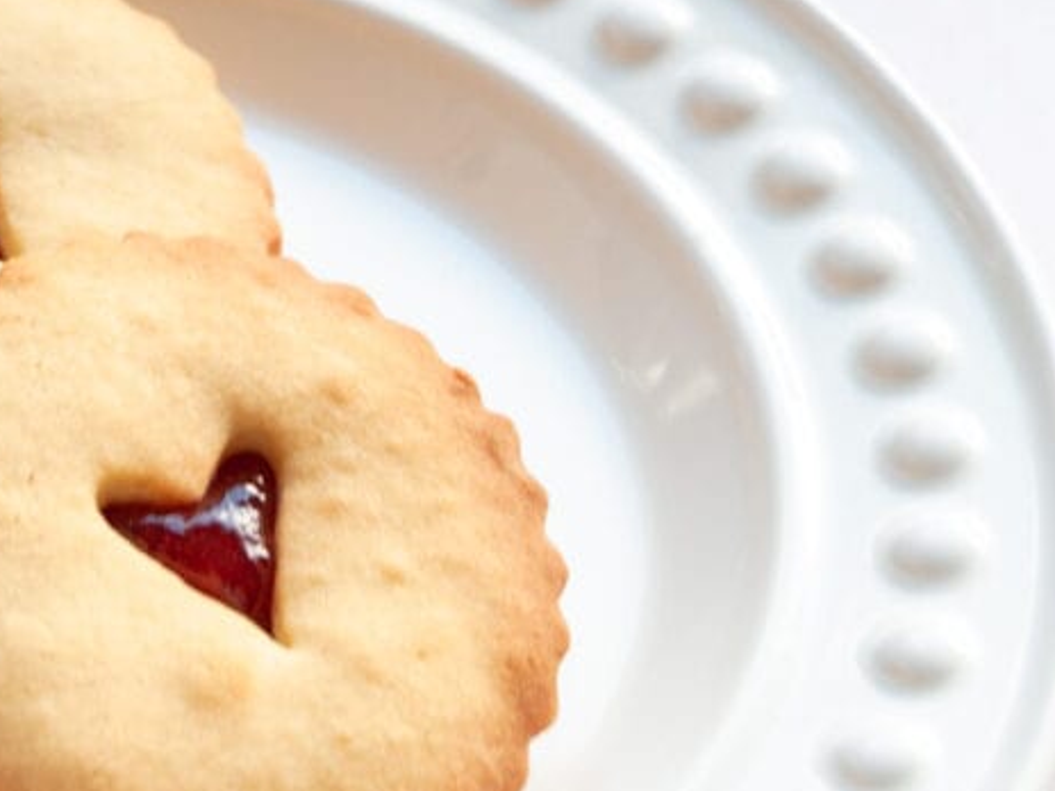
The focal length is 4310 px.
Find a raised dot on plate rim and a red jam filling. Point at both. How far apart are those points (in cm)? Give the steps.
Raised dot on plate rim: pixel (931, 446), depth: about 39.1 cm
Red jam filling: pixel (217, 537), depth: about 37.2 cm
Offset across the image: about 6.5 cm
Depth offset = 39.1 - 37.2 = 1.9 cm
Straight-line distance = sqrt(offset across the image^2 + depth offset^2) = sqrt(6.5^2 + 1.9^2) = 6.8 cm
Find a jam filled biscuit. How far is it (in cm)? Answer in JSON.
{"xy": [189, 603], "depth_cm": 36.2}
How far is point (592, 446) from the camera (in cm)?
40.6
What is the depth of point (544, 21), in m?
0.43
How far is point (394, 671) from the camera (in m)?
0.36
